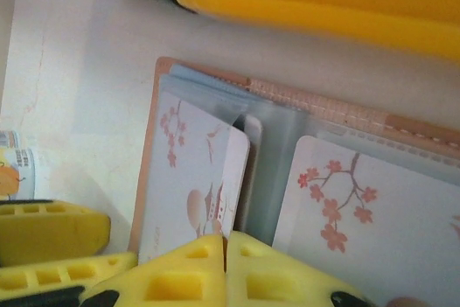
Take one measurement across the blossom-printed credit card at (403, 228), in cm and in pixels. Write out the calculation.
True span ≈ 2.9 cm
Edges: (377, 305), (422, 175)
Span in the image = √((422 - 377)² + (305 - 175)²) = 138 px
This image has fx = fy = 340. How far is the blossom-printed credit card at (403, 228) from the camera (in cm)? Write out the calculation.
Distance = focal length · true span / span in the image = 340 · 2.9 / 138 = 7.1 cm
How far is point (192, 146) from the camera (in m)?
0.130
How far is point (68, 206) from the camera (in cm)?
19.2
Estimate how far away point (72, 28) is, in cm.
26.8
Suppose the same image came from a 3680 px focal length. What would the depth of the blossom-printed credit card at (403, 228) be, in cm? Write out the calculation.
Distance = focal length · true span / span in the image = 3680 · 2.9 / 138 = 77.3 cm
